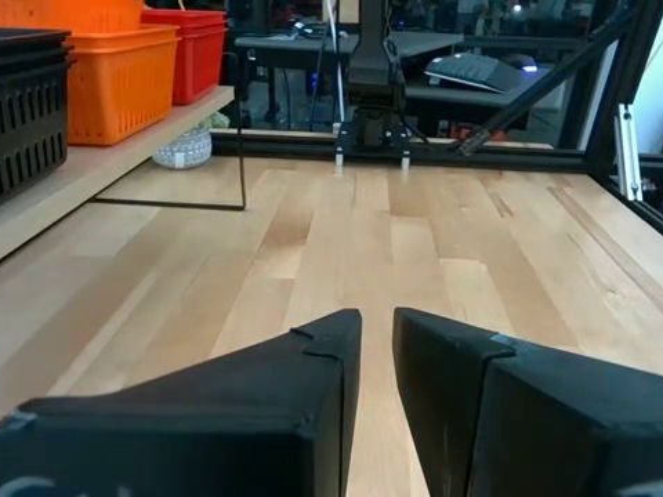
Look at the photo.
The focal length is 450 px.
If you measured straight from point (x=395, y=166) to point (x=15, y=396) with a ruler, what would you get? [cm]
approximately 67.5 centimeters
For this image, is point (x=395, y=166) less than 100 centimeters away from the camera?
yes
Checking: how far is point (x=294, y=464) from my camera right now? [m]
approximately 0.038 meters
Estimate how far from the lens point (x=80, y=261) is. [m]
approximately 0.499 meters
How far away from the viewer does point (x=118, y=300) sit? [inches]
approximately 16.8 inches
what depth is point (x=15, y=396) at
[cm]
approximately 31.4 centimeters
